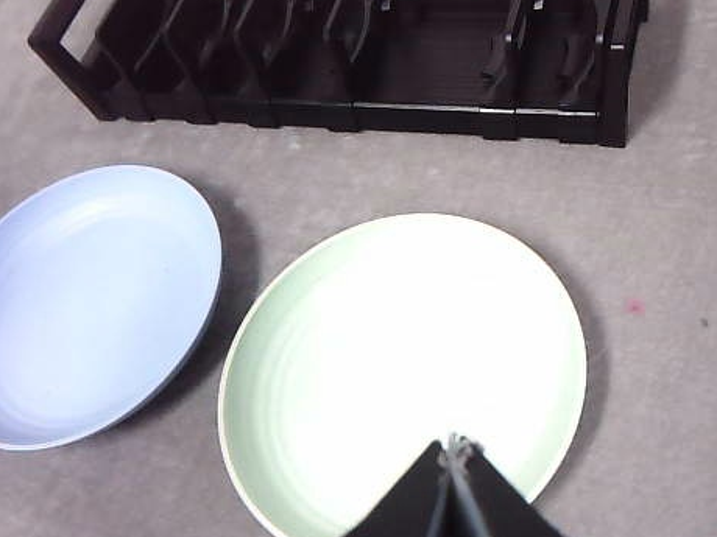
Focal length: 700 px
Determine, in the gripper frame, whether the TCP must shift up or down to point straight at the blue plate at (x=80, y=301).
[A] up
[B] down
[B]

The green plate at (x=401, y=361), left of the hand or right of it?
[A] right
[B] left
[B]

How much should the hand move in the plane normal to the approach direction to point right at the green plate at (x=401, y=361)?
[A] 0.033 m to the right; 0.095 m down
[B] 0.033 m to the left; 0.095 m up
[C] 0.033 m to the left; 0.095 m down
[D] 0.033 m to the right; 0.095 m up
[C]

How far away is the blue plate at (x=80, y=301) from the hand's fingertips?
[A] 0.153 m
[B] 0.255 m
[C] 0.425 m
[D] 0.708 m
[C]

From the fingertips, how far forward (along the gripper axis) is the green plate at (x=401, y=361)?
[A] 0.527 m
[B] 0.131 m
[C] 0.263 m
[C]

